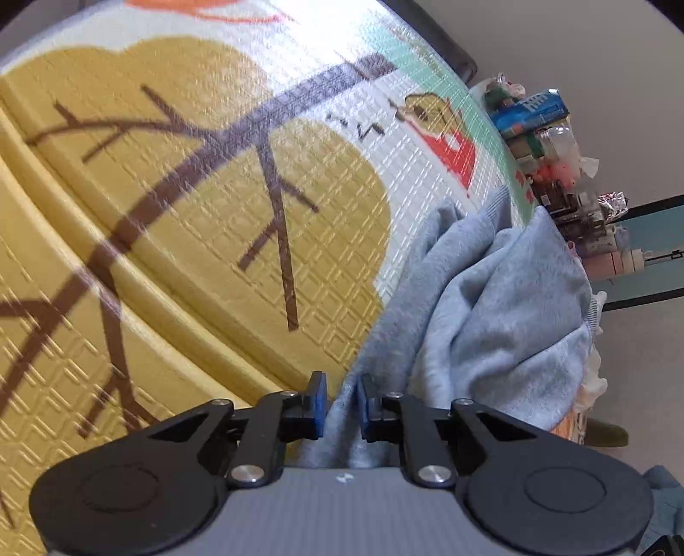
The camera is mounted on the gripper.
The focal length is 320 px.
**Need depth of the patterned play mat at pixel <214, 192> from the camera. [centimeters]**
15.9 centimeters.

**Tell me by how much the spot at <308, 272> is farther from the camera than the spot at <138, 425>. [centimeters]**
7.2 centimeters.

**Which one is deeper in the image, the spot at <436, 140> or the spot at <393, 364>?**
The spot at <436, 140>.

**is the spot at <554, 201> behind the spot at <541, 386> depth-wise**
Yes.

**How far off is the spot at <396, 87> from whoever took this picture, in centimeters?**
31.5 centimeters.

